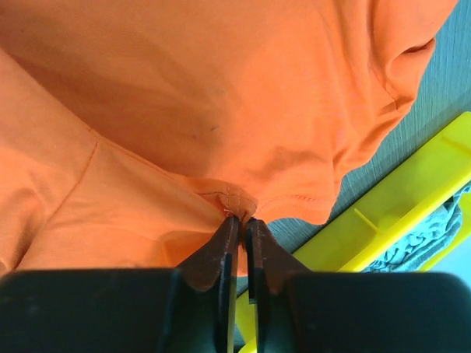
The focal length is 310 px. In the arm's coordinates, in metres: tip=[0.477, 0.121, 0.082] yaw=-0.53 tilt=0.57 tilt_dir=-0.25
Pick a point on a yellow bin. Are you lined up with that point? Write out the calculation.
Yellow bin: at (352, 241)
Going straight down, the gripper lands at: (195, 160)
Offset right in the picture ≈ 0.139 m
Offset up in the picture ≈ -0.132 m
Picture right, in the arm's axes = (cos(yaw), sin(yaw)) = (cos(-0.53), sin(-0.53)) = (0.863, -0.506)
Picture up, in the arm's axes = (-sin(yaw), cos(yaw)) = (0.506, 0.863)
Move = offset right * picture right + offset up * picture up = 0.139 * (0.863, -0.506) + (-0.132) * (0.506, 0.863) = (0.053, -0.184) m
Target = tip + move = (0.477, 0.121) + (0.053, -0.184) = (0.530, -0.063) m
Length of the move = sqrt(0.053^2 + (-0.184)^2) = 0.191 m
Lined up (within 0.02 m)? 0.191 >= 0.02, so no
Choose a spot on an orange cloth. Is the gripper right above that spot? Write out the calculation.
Orange cloth: at (158, 118)
Going straight down, the gripper lands at: (195, 160)
Offset right in the picture ≈ -0.017 m
Offset up in the picture ≈ 0.033 m
Picture right, in the arm's axes = (cos(yaw), sin(yaw)) = (cos(-0.53), sin(-0.53)) = (0.863, -0.506)
Picture up, in the arm's axes = (-sin(yaw), cos(yaw)) = (0.506, 0.863)
Move = offset right * picture right + offset up * picture up = -0.017 * (0.863, -0.506) + 0.033 * (0.506, 0.863) = (0.002, 0.037) m
Target = tip + move = (0.477, 0.121) + (0.002, 0.037) = (0.479, 0.158) m
Length of the move = sqrt(0.002^2 + 0.037^2) = 0.037 m
Lined up (within 0.02 m)? 0.037 >= 0.02, so no
